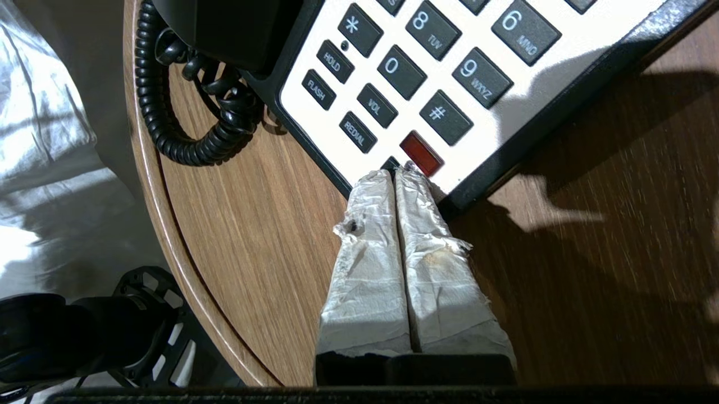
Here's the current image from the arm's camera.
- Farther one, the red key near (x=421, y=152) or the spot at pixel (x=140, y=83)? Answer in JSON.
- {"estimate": "spot at pixel (x=140, y=83)"}
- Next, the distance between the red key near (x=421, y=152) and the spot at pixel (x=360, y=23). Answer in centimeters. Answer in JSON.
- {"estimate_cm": 4.6}
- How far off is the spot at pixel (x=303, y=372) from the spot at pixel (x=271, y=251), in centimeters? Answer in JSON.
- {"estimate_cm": 7.7}
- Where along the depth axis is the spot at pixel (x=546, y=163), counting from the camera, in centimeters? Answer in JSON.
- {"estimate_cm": 13.3}
